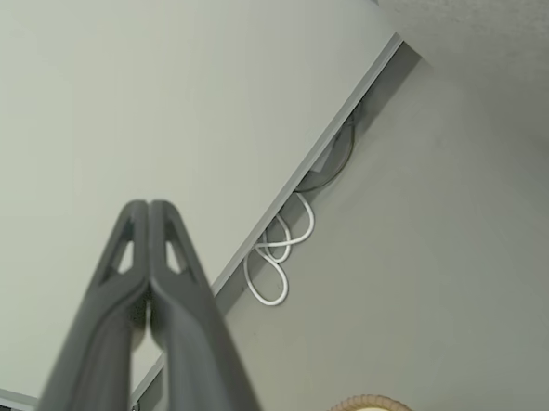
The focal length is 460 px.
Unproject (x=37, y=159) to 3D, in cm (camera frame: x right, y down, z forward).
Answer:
(-35.0, -6.9, 62.1)

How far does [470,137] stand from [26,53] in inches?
23.71

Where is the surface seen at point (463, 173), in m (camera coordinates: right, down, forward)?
(0.235, -0.043, 0.662)

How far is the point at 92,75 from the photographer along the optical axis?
0.593 meters

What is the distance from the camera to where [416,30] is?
1.238ft

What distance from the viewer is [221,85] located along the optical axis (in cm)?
67.4

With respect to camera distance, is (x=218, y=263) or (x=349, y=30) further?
(x=218, y=263)

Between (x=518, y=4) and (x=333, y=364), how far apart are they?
548mm

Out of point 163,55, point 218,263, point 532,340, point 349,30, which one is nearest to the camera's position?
point 532,340

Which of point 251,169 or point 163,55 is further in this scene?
point 251,169

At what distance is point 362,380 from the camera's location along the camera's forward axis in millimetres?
650

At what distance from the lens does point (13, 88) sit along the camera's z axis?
0.561m

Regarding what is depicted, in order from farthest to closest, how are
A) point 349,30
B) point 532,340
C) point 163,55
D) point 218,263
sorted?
point 218,263, point 349,30, point 163,55, point 532,340

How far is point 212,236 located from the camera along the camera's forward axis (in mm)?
802

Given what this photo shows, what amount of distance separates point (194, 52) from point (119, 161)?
0.199m

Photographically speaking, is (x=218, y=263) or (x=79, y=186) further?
(x=218, y=263)

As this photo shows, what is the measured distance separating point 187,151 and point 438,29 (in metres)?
0.439

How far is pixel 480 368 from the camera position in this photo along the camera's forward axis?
0.551 meters

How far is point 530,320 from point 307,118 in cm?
39.2

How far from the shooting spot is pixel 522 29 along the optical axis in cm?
26.5

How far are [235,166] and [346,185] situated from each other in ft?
0.632

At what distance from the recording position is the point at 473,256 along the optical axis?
0.607m

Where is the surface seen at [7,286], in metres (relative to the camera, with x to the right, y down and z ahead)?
(-0.454, 0.144, 0.707)
